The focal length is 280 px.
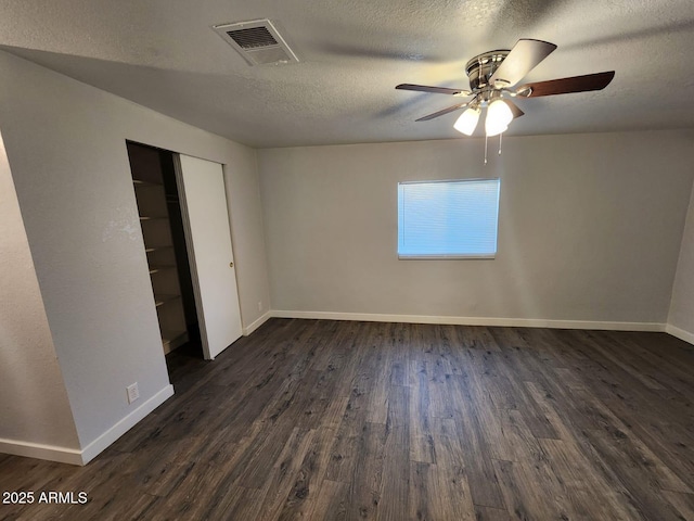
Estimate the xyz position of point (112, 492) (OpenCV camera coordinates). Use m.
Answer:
(-1.31, 1.29, 1.59)

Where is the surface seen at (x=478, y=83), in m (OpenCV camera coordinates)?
(0.74, -1.00, 1.60)

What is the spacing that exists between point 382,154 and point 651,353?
3570mm

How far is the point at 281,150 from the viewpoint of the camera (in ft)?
12.3

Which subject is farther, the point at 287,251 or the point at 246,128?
the point at 287,251

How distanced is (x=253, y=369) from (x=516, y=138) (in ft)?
12.6

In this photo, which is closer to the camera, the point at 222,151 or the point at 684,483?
the point at 684,483

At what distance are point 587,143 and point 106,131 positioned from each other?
449 centimetres

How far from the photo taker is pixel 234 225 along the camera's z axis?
11.0 feet

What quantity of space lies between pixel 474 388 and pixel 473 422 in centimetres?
44

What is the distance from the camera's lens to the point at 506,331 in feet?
11.6

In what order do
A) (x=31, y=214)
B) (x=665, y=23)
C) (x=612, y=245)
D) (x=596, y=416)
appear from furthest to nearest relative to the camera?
(x=612, y=245), (x=596, y=416), (x=31, y=214), (x=665, y=23)

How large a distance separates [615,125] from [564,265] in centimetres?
153

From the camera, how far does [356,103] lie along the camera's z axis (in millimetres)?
2164

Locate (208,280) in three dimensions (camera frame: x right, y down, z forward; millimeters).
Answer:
(-1432, 208, 2945)

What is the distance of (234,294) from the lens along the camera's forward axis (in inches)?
134

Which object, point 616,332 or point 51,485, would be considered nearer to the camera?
point 51,485

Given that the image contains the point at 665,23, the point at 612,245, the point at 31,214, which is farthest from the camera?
the point at 612,245

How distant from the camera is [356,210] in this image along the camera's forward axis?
3730 mm

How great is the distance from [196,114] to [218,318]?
78.7 inches

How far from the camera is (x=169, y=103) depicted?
210 cm

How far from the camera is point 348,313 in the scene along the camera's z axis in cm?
402

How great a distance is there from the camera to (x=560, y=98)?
83.4 inches
